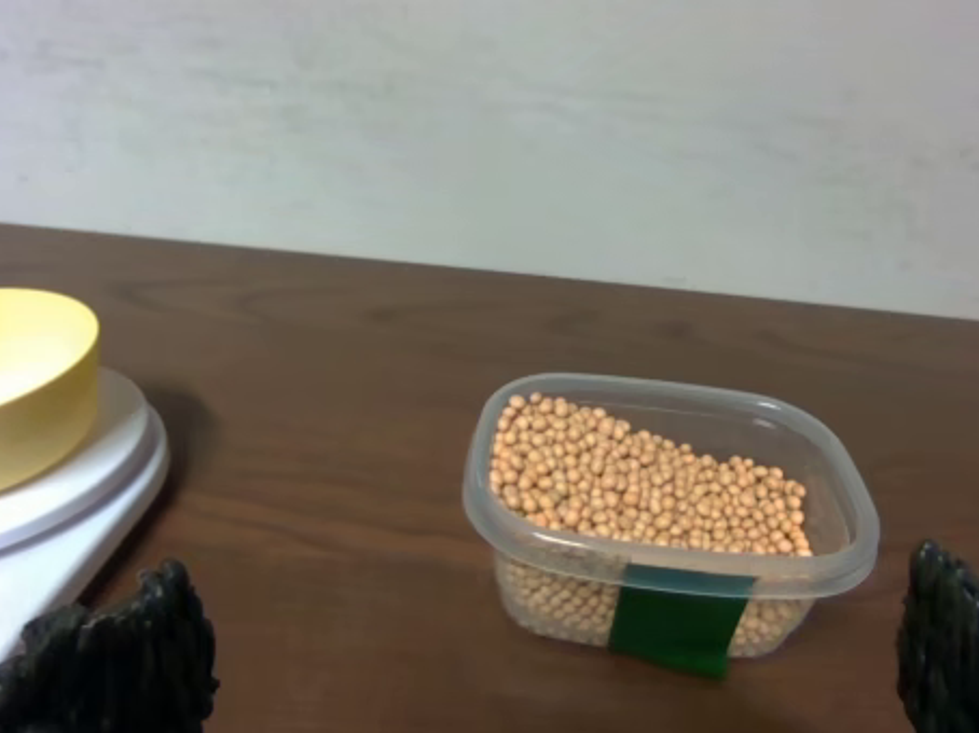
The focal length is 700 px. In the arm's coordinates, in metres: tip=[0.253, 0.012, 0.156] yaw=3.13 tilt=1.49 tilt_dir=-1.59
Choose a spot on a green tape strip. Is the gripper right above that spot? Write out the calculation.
Green tape strip: at (678, 621)
Spot straight below the gripper: below the picture
Gap right in the picture ≈ 0.063 m
Gap up in the picture ≈ 0.123 m
Picture right, in the arm's axes = (cos(yaw), sin(yaw)) = (cos(3.13), sin(3.13)) = (-1.000, 0.012)
Picture up, in the arm's axes = (-sin(yaw), cos(yaw)) = (-0.012, -1.000)
Move = gap right × picture right + gap up × picture up = 0.063 × (-1.000, 0.012) + 0.123 × (-0.012, -1.000) = (-0.064, -0.122) m
New position = tip + move = (0.253, 0.012) + (-0.064, -0.122) = (0.189, -0.110) m
Distance to move = √((-0.064)² + (-0.122)²) = 0.138 m
Lined up (within 0.02 m)? 0.138 ≥ 0.02, so no
